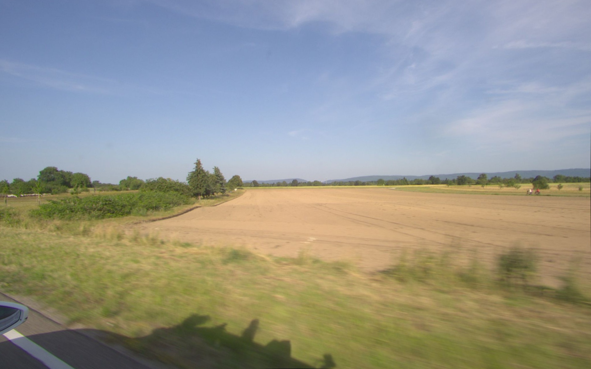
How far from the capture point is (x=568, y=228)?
49.4 ft

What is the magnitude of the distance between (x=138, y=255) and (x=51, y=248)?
273cm

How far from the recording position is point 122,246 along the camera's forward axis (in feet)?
32.5

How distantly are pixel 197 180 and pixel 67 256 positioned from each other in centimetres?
6474

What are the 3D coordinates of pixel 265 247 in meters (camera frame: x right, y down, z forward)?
(-1.21, 2.16, 11.87)

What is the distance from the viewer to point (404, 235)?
14160mm

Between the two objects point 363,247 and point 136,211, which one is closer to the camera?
point 363,247

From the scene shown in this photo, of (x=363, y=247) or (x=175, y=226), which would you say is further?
(x=175, y=226)

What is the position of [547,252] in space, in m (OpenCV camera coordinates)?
(7.82, 1.85, 9.37)

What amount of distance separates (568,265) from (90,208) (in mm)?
27853

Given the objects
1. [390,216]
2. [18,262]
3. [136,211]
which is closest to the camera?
[18,262]

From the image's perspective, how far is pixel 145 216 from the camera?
2743cm

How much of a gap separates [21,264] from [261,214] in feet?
75.3

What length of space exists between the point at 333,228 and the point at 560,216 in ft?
58.1

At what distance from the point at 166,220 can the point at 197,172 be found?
1817 inches

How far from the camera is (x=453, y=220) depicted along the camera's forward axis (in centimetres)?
2054

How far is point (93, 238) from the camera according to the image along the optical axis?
12202mm

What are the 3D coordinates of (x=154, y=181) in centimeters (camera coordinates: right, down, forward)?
(-2183, -132, 4669)

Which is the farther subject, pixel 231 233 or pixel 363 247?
pixel 231 233

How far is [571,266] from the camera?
7.70 meters

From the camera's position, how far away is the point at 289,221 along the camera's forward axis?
846 inches

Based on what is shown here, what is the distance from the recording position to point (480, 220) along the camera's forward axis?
19.4 metres

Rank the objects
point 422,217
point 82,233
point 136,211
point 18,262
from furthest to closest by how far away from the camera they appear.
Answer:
point 136,211 > point 422,217 > point 82,233 > point 18,262
